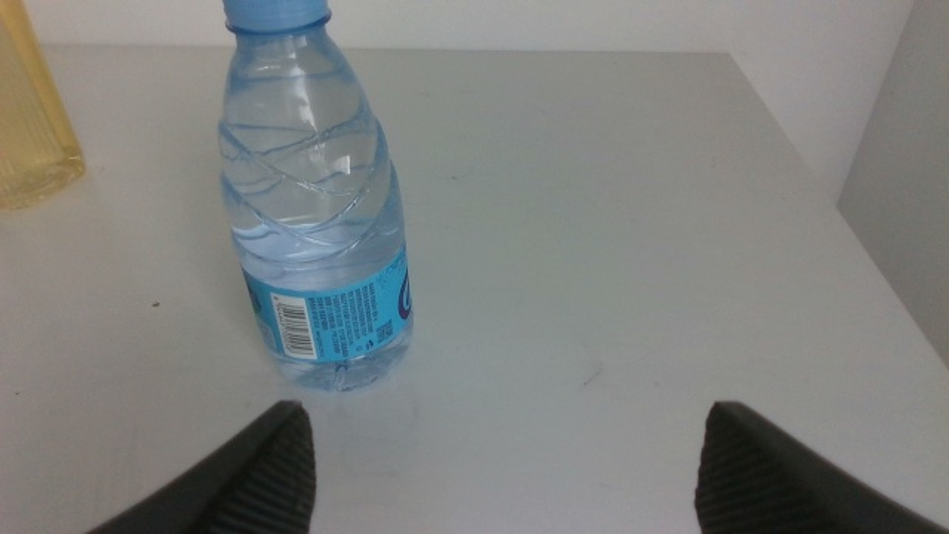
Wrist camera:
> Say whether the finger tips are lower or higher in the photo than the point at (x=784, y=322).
Lower
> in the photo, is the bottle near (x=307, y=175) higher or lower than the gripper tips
Higher
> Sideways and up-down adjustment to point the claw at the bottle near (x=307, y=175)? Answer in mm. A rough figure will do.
Left by 62 mm and up by 24 mm
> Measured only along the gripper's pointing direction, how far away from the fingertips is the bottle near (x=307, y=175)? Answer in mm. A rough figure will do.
118 mm
